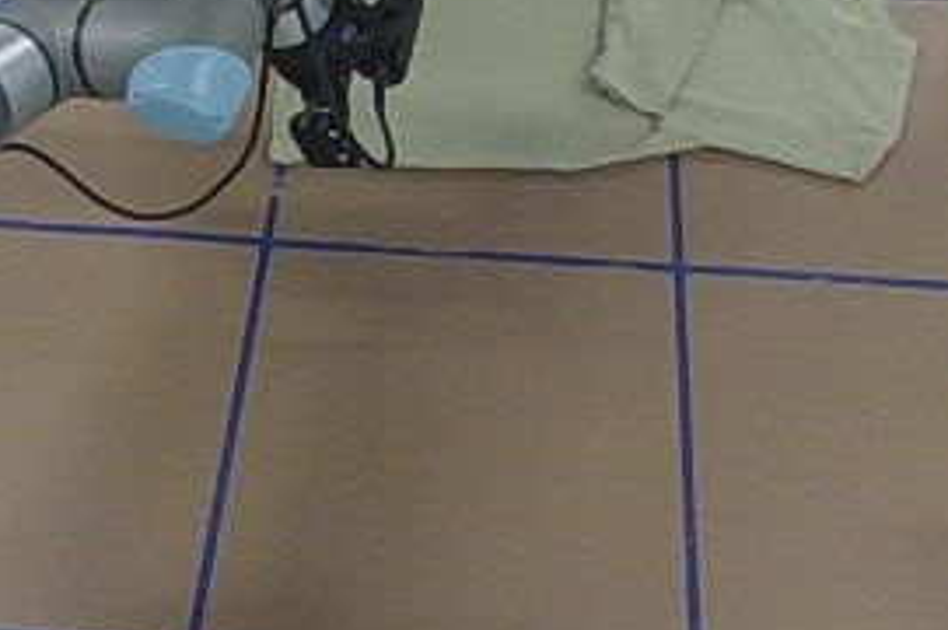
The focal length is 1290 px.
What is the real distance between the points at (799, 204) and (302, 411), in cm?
53.5
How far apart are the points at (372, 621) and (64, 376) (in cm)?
36.6
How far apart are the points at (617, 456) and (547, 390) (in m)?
0.087
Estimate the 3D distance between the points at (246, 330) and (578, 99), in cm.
43.9
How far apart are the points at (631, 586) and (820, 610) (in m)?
0.152
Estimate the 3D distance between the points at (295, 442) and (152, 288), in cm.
21.9
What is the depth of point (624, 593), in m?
1.054
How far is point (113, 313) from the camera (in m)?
1.203
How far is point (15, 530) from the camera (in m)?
1.083
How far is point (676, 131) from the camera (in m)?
1.320
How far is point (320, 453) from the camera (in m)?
1.121
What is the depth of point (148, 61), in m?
0.872
